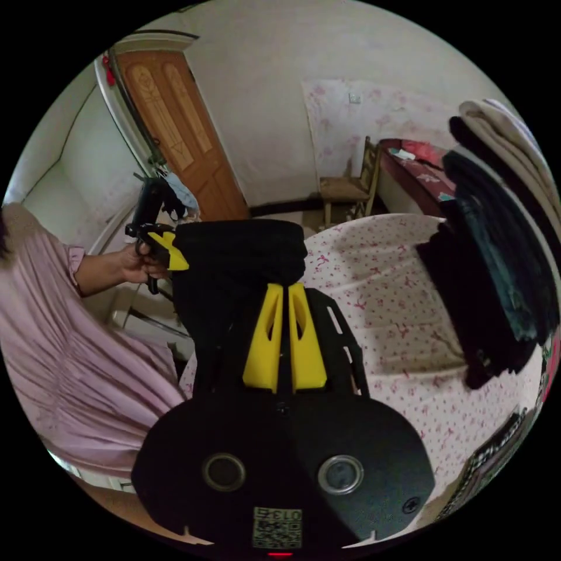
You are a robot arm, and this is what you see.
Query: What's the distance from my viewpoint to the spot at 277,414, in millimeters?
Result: 44
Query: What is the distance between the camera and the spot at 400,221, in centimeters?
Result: 50.3
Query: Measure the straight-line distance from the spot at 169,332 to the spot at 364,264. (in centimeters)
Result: 95.8
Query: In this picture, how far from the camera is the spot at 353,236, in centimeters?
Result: 51.3
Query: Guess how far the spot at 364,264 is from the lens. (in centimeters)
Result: 45.2
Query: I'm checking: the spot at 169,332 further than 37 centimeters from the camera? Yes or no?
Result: Yes
